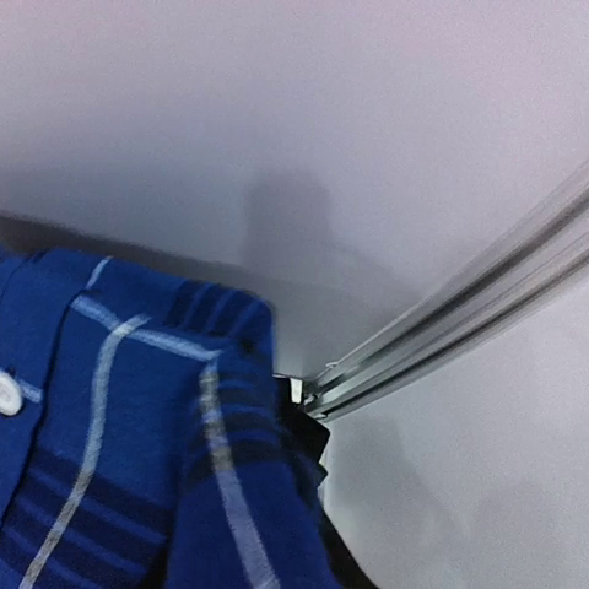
- whats the distance gripper tips -> the shirt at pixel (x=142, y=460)
A. 49 mm
B. 30 mm
- A
- Gripper aimed at the white button, within 40 mm?
A. No
B. Yes
- A
- gripper pushed 60 mm where it points... still short of the white button?
A. Yes
B. No
- B
